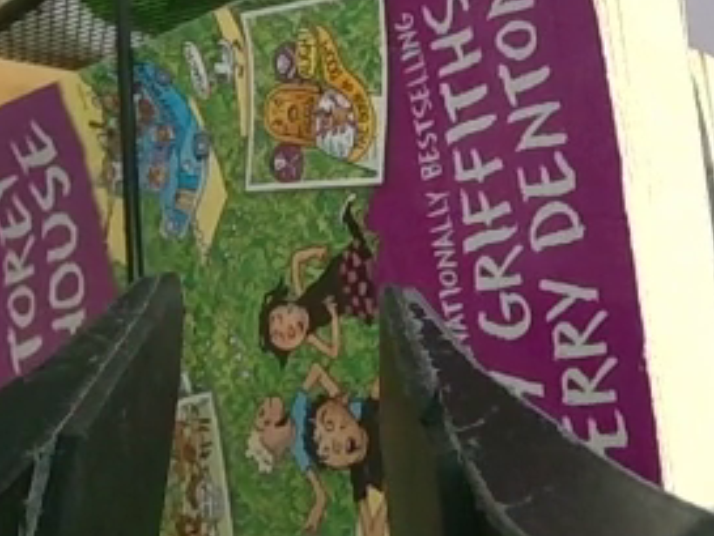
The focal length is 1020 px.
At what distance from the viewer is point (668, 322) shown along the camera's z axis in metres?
0.156

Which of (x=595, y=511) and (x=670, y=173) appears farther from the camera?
(x=670, y=173)

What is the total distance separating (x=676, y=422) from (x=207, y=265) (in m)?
0.104

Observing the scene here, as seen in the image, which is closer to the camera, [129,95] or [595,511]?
[595,511]

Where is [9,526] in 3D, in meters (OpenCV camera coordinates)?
(-0.024, 0.018, 0.072)

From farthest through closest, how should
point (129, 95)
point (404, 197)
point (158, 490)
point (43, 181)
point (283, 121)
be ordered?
point (43, 181), point (129, 95), point (283, 121), point (404, 197), point (158, 490)

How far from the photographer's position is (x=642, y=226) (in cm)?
15.5

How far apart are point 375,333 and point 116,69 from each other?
0.098 meters

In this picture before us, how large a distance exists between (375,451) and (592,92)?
7.3 cm

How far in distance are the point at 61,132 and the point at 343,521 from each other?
0.413ft

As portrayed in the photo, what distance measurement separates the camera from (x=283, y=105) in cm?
20.4

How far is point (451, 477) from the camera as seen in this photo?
82 mm

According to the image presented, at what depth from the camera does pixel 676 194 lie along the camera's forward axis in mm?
165

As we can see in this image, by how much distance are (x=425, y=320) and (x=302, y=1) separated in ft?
0.312

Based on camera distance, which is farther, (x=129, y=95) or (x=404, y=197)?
(x=129, y=95)

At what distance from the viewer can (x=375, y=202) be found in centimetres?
18.6

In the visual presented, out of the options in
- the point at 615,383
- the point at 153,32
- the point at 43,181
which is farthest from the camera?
the point at 153,32

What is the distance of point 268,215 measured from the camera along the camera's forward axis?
206mm

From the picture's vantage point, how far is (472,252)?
6.74 inches

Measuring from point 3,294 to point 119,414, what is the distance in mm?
190

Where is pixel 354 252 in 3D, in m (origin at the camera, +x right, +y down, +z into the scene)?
(-0.001, -0.003, 0.189)

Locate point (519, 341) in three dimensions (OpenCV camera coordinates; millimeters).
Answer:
(25, 11, 164)

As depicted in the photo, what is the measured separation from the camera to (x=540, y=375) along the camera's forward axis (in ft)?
0.530
